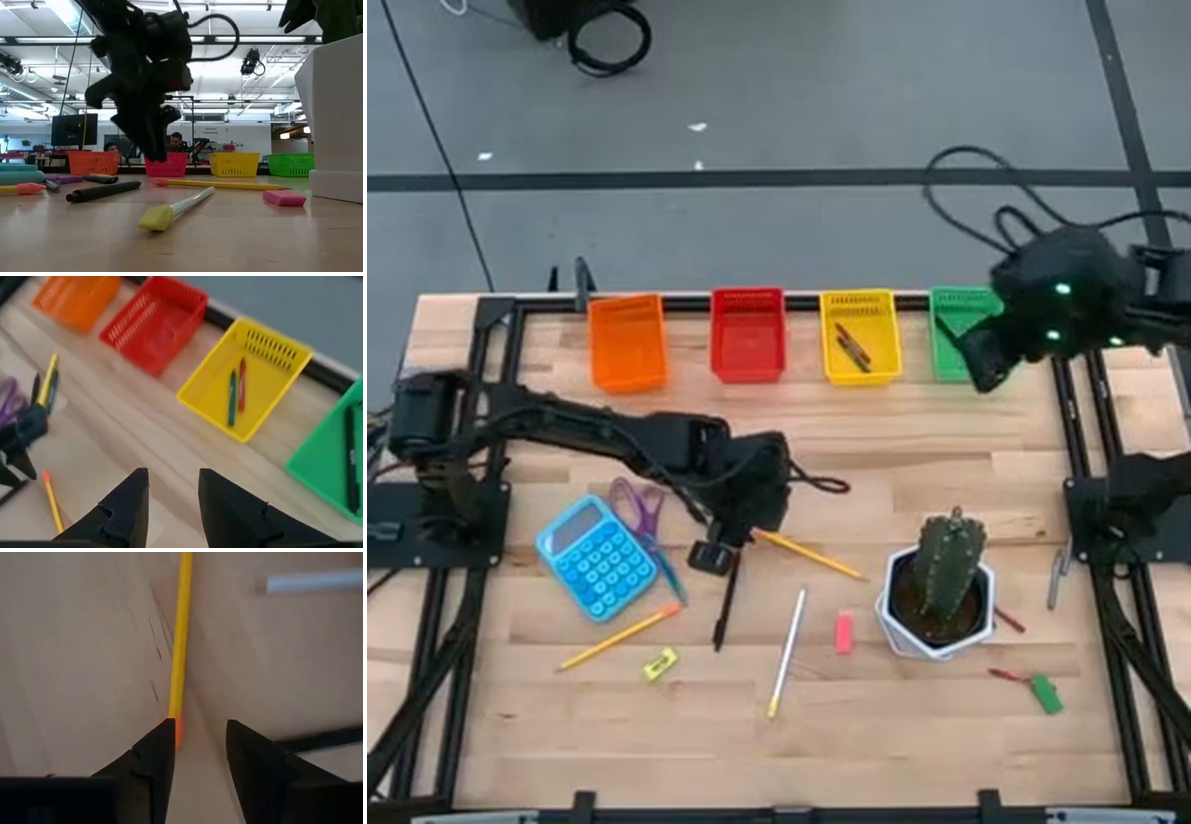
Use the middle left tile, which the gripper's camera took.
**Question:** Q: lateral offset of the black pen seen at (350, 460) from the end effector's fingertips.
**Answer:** It's 243 mm right.

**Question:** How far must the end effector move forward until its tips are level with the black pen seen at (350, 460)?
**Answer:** About 232 mm along the axis.

